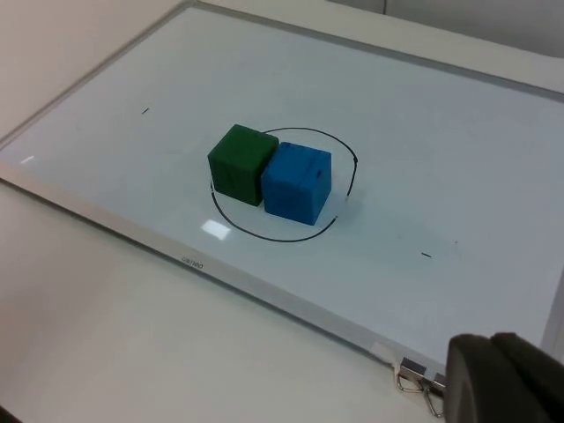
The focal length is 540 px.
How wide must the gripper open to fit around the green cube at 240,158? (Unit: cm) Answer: Approximately 5.4 cm.
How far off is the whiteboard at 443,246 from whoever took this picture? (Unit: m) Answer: 0.481 m, roughly.
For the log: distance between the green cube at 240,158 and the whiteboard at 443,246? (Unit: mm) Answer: Roughly 200 mm.
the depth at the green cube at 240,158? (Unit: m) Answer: The green cube at 240,158 sits about 0.494 m away.
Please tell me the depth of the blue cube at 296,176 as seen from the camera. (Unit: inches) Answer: Depth: 18.6 in.
